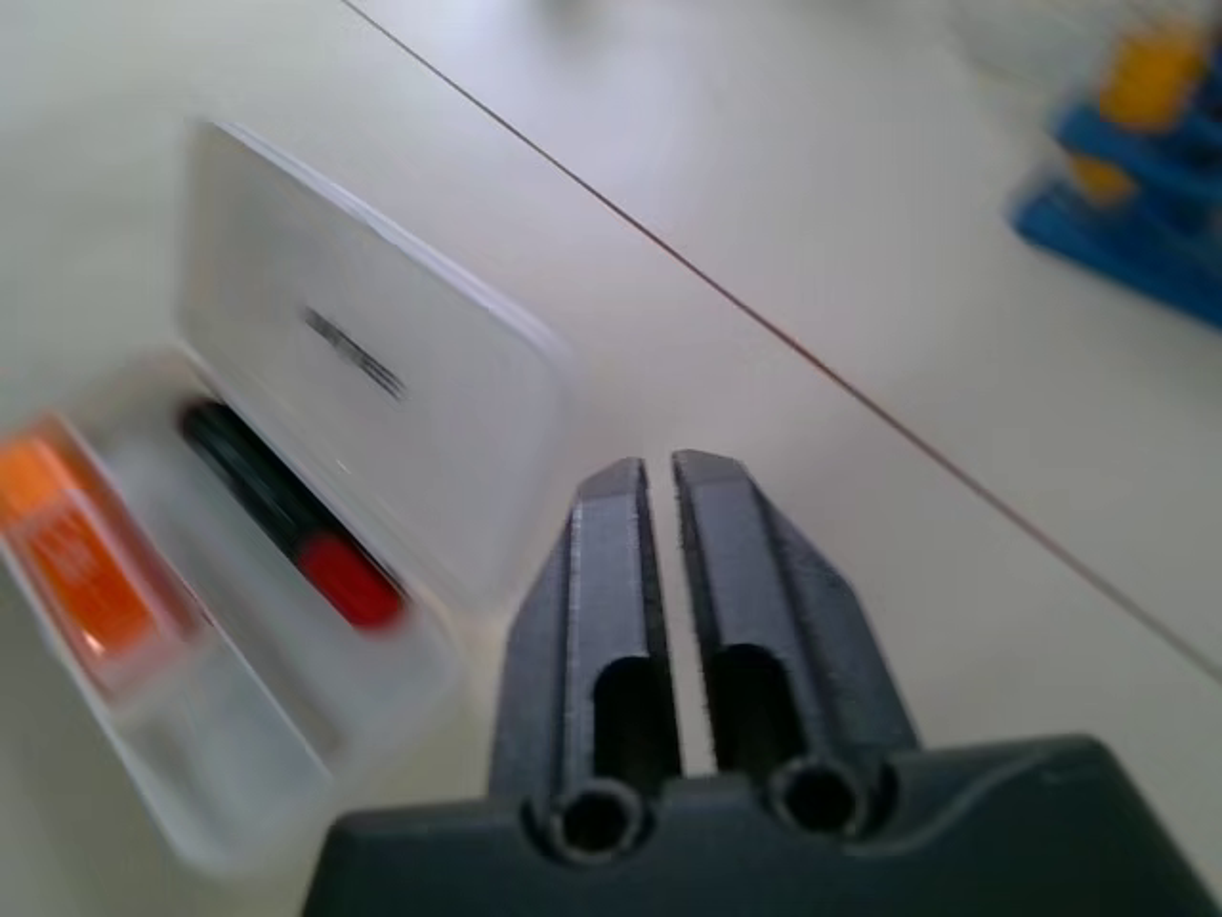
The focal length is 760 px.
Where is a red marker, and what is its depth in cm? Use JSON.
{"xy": [277, 501], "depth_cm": 24.4}
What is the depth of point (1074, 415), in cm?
29.3
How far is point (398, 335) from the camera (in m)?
0.23
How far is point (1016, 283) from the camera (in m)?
0.34
